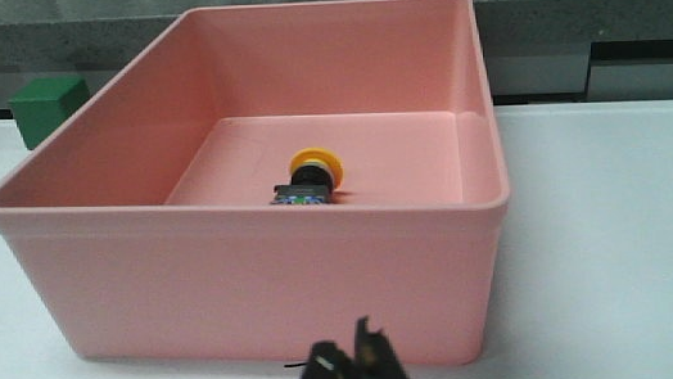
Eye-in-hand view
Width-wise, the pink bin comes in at 0.237 m.
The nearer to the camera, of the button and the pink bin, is the pink bin.
